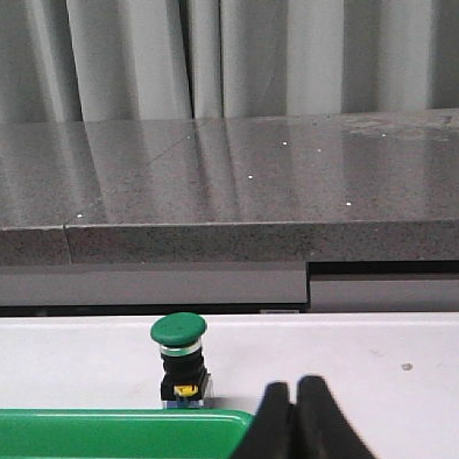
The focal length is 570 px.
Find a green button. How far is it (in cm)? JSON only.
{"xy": [181, 329], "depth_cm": 39.5}
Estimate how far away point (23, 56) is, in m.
1.013
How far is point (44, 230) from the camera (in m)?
0.538
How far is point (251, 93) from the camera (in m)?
0.997
